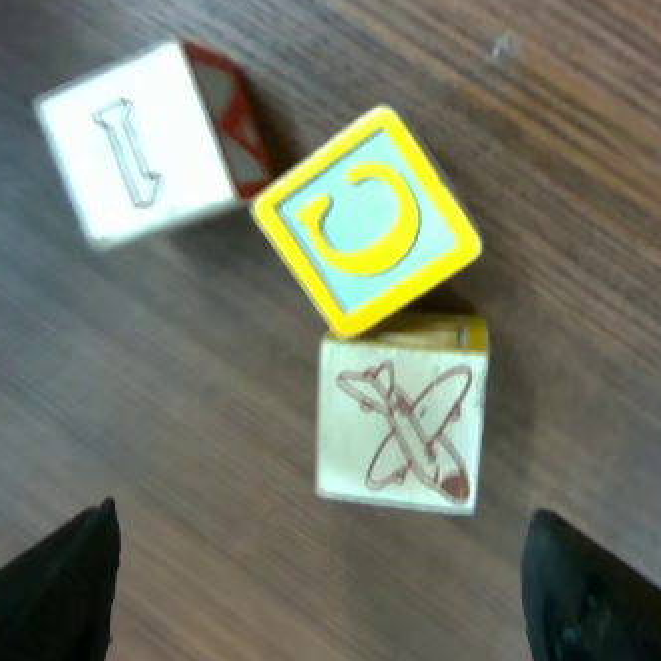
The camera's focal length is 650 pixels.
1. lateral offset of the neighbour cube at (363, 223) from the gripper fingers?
0.3 in to the right
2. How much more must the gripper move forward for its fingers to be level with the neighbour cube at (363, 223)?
1.2 in
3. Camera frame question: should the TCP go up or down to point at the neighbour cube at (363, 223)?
up
